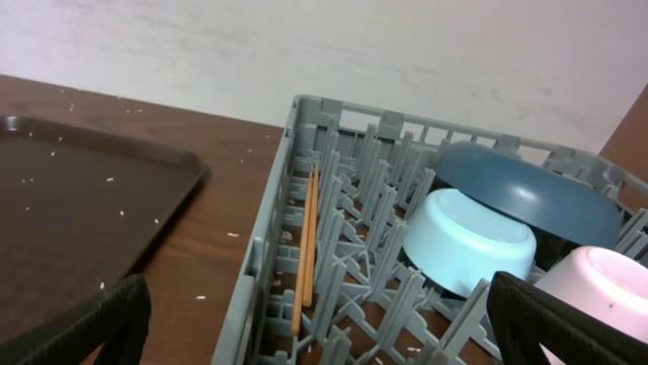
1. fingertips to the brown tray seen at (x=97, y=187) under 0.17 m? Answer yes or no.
No
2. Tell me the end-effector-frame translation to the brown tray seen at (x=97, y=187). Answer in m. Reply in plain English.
Measured from the fingertips in gripper coordinates, the brown tray seen at (x=97, y=187) lies 0.252 m left, 0.087 m down and 0.256 m forward.
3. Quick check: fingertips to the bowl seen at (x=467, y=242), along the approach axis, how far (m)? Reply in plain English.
The bowl seen at (x=467, y=242) lies ahead of the gripper tips, along the gripper axis, by 0.143 m.
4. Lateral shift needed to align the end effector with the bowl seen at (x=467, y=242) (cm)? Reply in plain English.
Lining my fingers up with the bowl seen at (x=467, y=242) takes a sideways move of 11.4 cm right.
